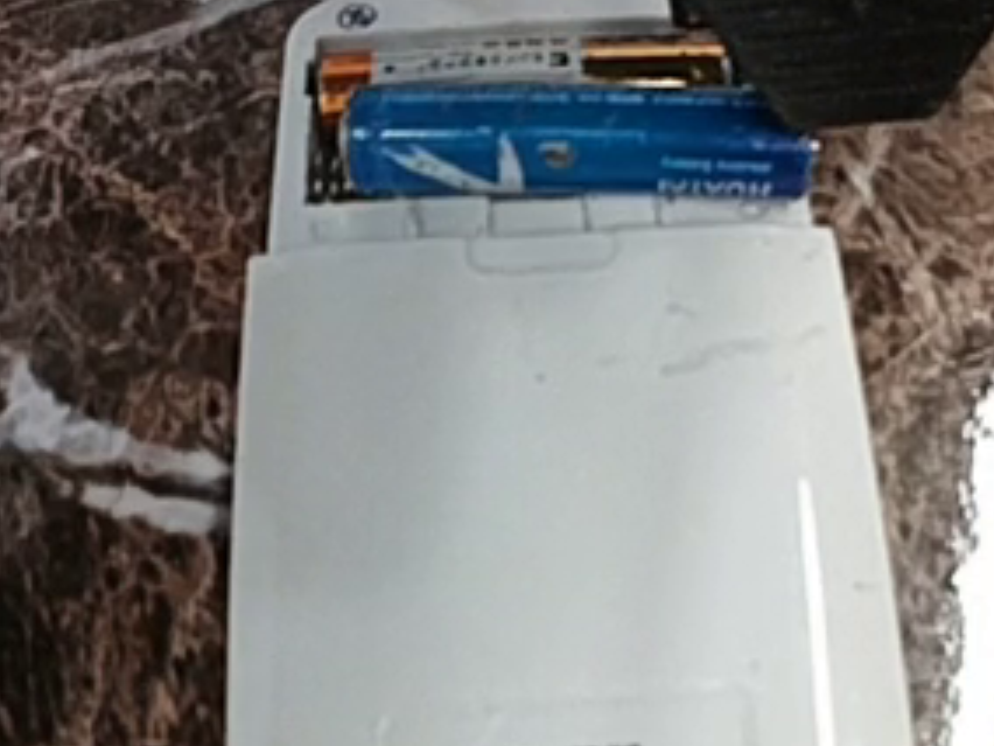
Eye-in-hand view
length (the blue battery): 4.4 centimetres
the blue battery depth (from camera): 11.0 centimetres
